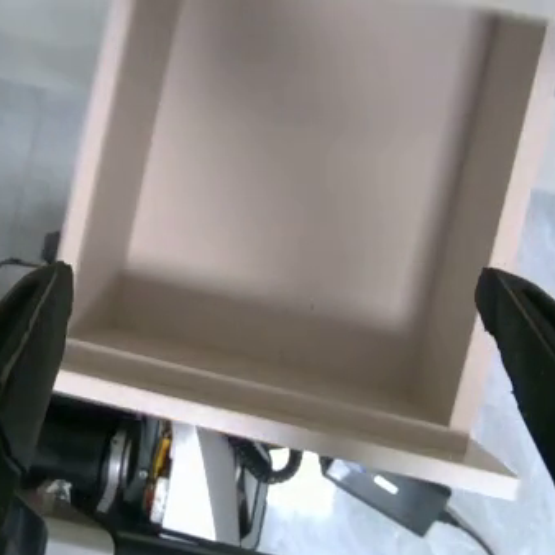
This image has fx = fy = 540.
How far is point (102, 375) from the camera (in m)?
0.42
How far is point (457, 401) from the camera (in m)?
0.44
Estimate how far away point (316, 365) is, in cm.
58.4
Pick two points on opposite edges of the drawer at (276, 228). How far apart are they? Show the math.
Physical span ~ 36.6 cm
Opposite edges: (70, 205), (513, 255)
Apparent span = sqrt((513 - 70)**2 + (255 - 205)**2) = 446 px
